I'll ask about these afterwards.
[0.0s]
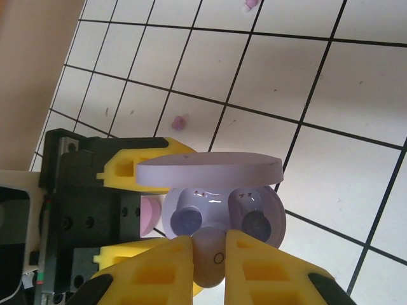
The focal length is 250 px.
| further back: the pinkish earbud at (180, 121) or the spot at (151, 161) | the pinkish earbud at (180, 121) |
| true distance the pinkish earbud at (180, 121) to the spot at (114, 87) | 0.171m |
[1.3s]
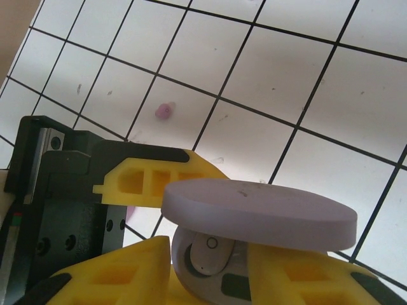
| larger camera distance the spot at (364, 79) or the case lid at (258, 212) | the spot at (364, 79) |
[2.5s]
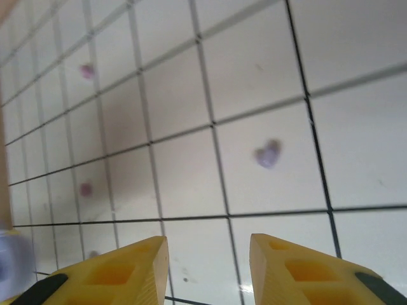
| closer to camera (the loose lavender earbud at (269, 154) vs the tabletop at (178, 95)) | the loose lavender earbud |
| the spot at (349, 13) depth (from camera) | 0.200m |
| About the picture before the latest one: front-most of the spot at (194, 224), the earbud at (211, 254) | the spot at (194, 224) |
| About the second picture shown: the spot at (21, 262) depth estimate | 0.092m |
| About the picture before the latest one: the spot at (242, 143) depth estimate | 0.291m |
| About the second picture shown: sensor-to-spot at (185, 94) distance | 0.326m |
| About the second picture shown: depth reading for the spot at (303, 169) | 0.264m |
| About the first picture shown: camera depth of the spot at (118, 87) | 0.442m |
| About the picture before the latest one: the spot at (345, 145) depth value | 0.254m |
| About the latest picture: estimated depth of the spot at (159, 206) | 0.324m |
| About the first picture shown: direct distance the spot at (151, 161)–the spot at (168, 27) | 0.373m |
